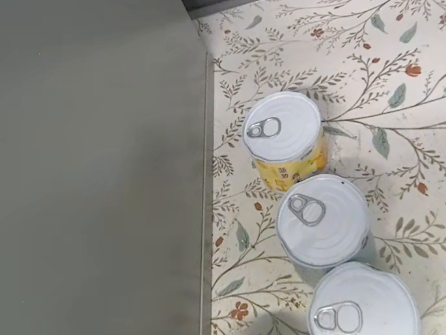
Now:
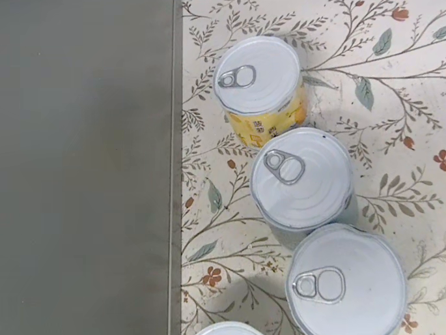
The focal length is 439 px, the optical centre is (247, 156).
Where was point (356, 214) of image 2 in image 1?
[373, 254]
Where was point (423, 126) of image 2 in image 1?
[436, 173]
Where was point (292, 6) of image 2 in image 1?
[314, 62]
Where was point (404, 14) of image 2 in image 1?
[416, 70]
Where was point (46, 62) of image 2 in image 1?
[106, 119]
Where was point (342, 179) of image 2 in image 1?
[359, 221]
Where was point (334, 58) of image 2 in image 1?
[353, 110]
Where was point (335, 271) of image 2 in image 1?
[353, 305]
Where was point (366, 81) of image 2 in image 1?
[383, 131]
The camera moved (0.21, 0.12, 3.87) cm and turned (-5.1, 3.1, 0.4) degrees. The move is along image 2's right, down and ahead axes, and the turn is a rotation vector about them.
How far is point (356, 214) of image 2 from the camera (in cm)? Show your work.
Same point in image 1: (373, 254)
Lens distortion: small, but non-square pixels can throw off triangulation
Estimated depth ≈ 34.7 cm
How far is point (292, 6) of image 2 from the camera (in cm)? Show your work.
Same point in image 1: (314, 62)
Lens distortion: small, but non-square pixels can throw off triangulation
Estimated depth ≈ 46.9 cm
